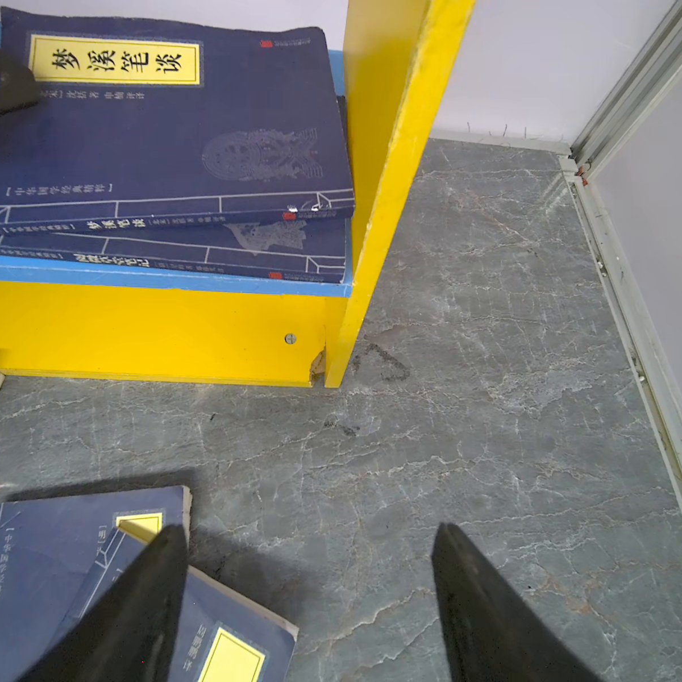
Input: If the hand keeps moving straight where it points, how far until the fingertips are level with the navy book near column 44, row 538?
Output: About 105 mm.
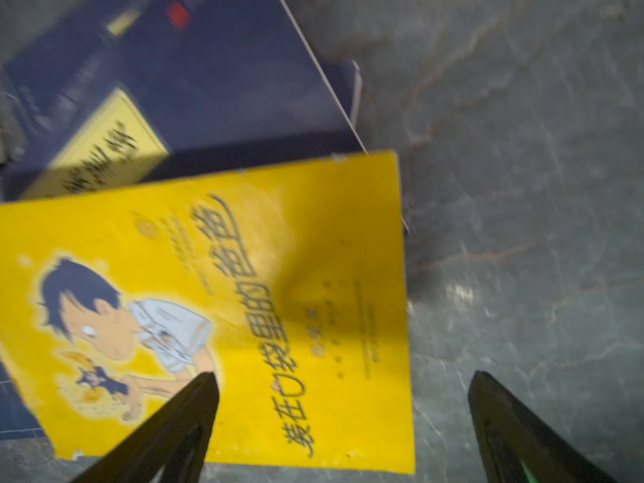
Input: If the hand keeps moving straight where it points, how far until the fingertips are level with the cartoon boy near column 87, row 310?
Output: About 39 mm.
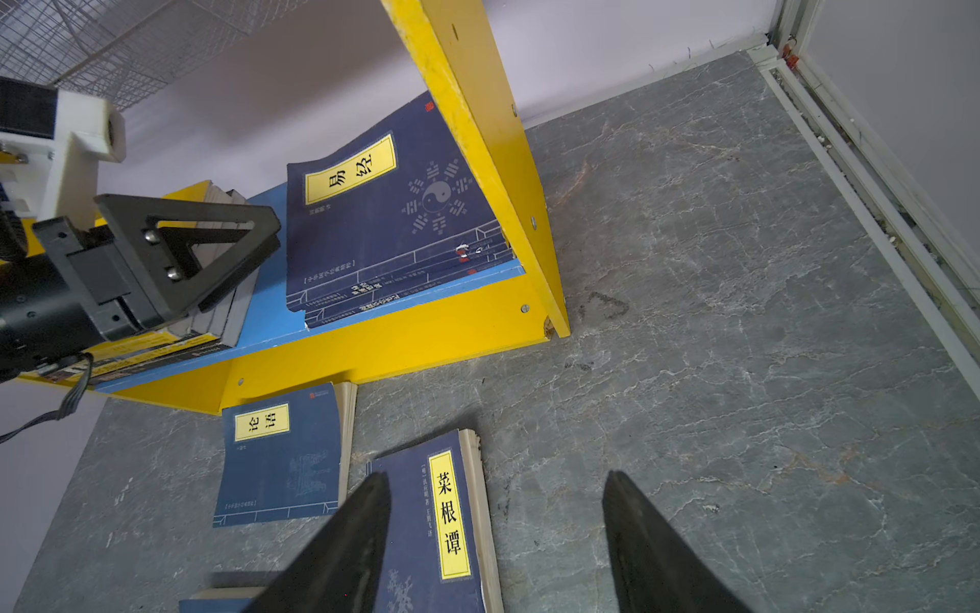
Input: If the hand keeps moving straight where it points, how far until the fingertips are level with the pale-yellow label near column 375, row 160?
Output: About 216 mm.
